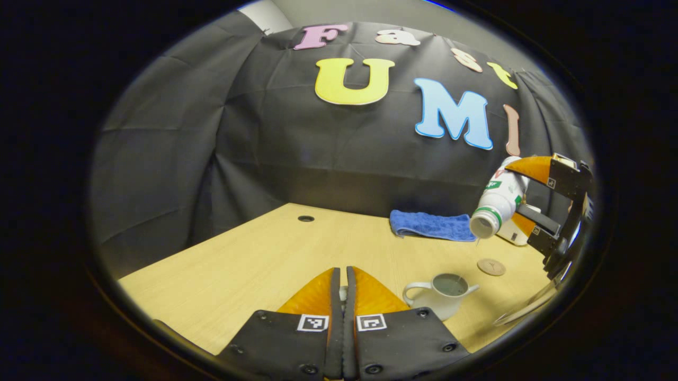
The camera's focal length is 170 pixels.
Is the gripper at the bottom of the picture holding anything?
No, its fingers are closed together with no object visibly held between them.
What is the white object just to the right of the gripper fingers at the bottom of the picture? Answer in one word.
Cup
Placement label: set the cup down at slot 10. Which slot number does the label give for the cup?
Slot 10
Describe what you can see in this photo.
A light wooden table stands in front of a black cloth backdrop decorated with large colorful letters. On the table are a white cup with a handle, a blue cloth and a small round disc. A second gripper on the right holds a white bottle tilted downward, while the near gripper's orange and black fingers are at the bottom of the view.
Camera distance of the desk at 254,264? Report lengths in millimetres.
263 millimeters
